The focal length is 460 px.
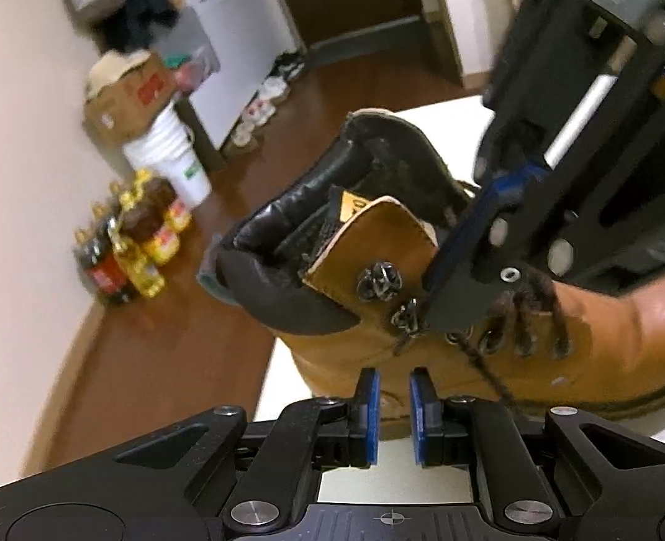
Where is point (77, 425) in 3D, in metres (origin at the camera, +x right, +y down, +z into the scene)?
(-0.902, 0.532, 1.377)

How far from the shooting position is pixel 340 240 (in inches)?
5.93

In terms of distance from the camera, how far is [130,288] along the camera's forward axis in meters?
1.763

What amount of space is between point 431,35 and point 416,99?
0.993 meters

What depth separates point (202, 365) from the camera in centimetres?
136.3

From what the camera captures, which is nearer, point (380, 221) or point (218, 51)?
point (380, 221)

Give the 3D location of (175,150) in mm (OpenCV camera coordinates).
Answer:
(-723, -534, 1976)

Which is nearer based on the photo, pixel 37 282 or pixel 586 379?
pixel 586 379

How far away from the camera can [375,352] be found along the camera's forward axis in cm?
18.4

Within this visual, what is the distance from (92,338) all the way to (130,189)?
620 mm

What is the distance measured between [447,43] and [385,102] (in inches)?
28.31

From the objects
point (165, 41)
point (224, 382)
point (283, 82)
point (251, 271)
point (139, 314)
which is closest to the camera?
point (251, 271)

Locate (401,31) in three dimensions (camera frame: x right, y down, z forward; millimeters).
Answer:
(453, -1704, 2967)

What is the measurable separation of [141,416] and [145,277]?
0.598 metres

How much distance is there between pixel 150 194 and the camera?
1.746 meters

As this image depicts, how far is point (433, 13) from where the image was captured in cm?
283.4

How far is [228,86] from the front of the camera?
2408 mm

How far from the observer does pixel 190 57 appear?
2.158m

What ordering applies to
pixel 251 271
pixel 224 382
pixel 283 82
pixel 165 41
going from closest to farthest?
pixel 251 271
pixel 224 382
pixel 165 41
pixel 283 82

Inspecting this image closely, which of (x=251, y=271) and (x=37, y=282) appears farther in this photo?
(x=37, y=282)

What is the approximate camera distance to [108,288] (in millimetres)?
1708

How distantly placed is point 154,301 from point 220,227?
41.6 centimetres

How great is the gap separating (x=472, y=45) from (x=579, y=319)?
203.0 centimetres
